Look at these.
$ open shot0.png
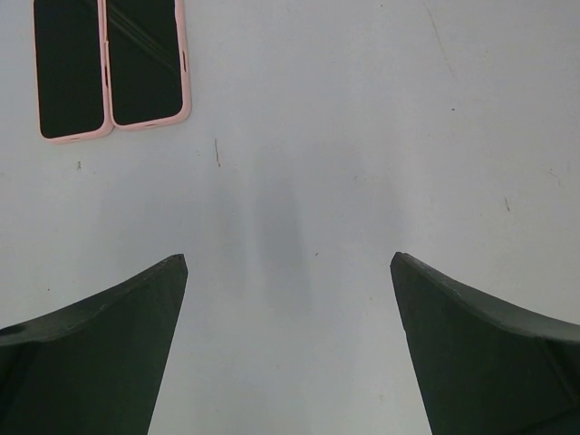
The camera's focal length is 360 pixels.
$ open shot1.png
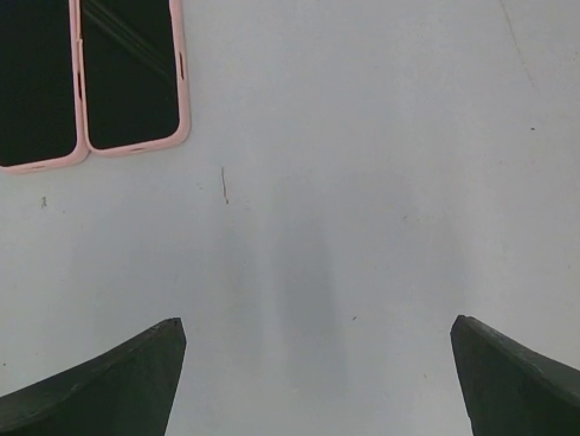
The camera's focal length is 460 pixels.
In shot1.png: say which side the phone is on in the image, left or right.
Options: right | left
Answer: left
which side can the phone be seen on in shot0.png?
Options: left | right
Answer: left
